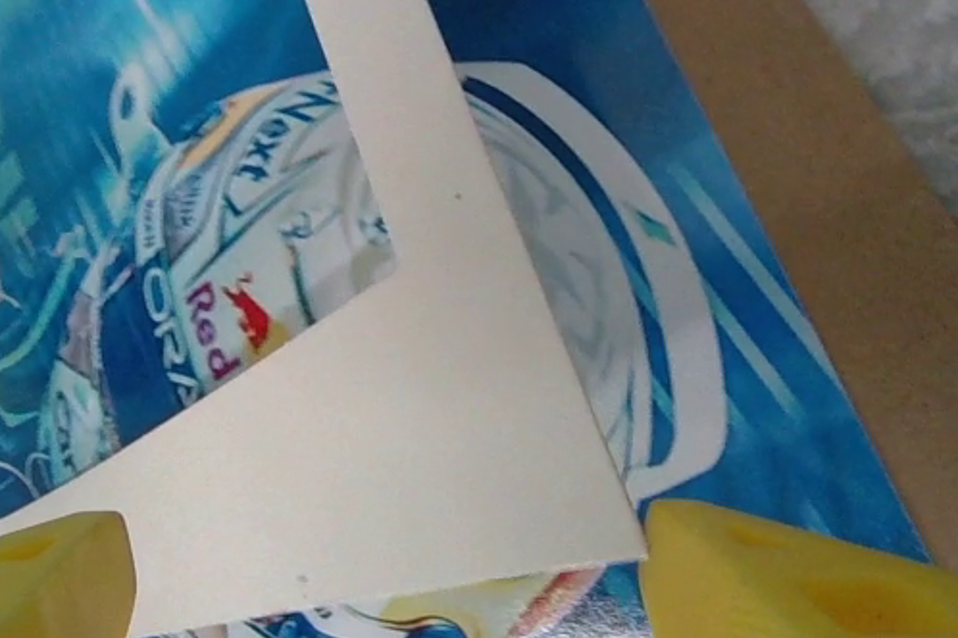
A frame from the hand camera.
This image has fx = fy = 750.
How far does the TCP still need to travel forward to reach the level of the plain brown backing board near (760, 83)? -> 4.4 centimeters.
Gripper needs to face the plain brown backing board near (760, 83). What's the shift across and up/down? -> Approximately 5.7 centimeters right and 4.7 centimeters up.
